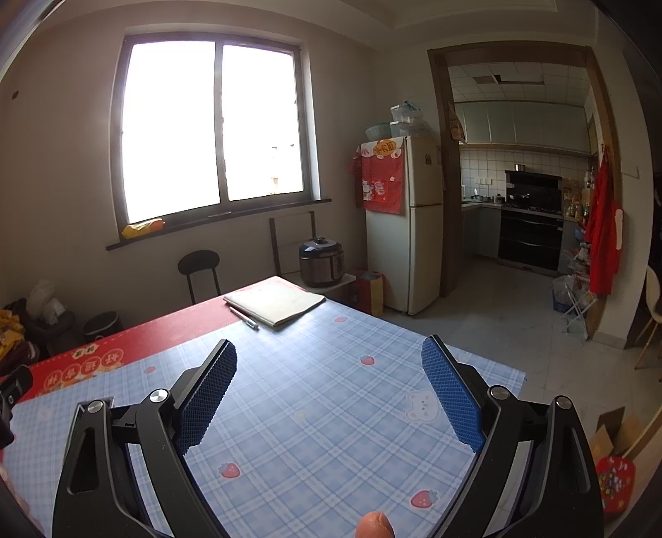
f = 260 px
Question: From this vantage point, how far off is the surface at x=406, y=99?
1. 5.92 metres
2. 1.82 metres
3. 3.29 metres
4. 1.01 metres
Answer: 2. 1.82 metres

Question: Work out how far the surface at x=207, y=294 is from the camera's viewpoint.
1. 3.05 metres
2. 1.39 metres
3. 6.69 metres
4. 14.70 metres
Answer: 2. 1.39 metres

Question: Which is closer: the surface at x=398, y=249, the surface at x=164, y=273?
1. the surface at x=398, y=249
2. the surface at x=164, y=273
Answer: 2. the surface at x=164, y=273

